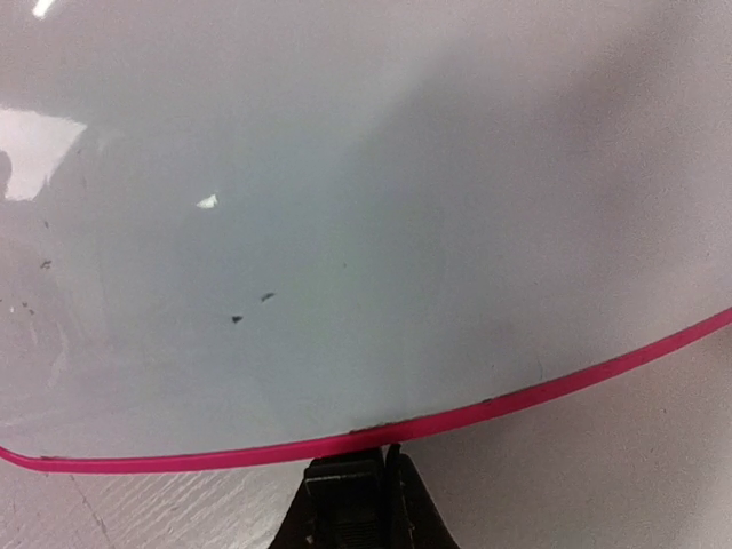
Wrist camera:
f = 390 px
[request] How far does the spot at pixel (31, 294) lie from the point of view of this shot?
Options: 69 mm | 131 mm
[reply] 131 mm
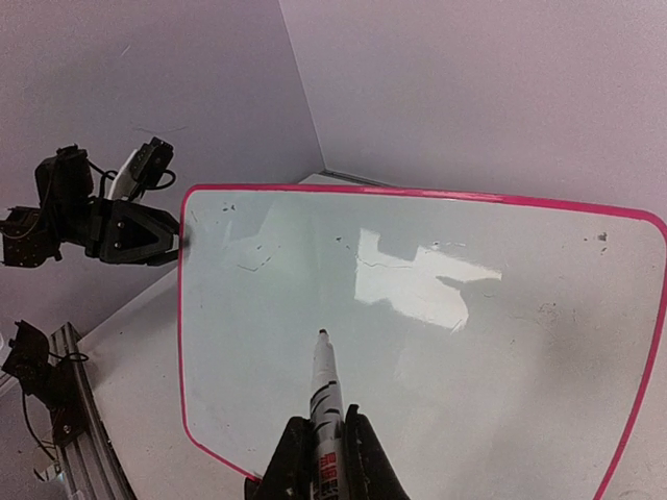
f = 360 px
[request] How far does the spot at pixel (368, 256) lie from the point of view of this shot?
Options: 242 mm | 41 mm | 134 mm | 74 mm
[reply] 242 mm
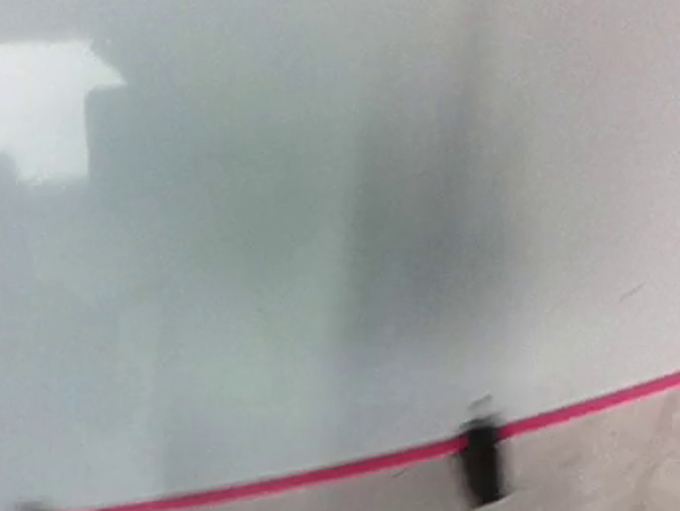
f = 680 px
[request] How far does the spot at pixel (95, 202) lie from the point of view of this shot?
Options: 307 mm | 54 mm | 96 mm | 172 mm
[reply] 172 mm
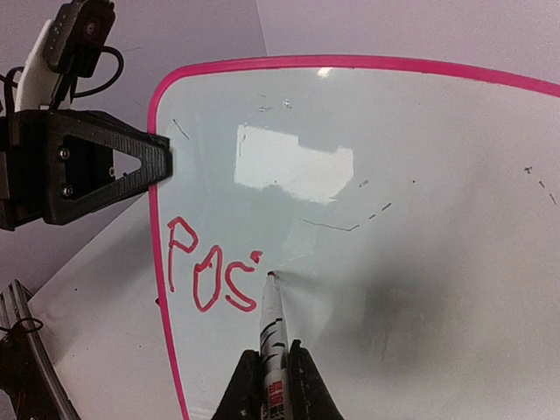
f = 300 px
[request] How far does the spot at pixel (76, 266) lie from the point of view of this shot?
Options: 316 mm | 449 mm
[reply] 449 mm
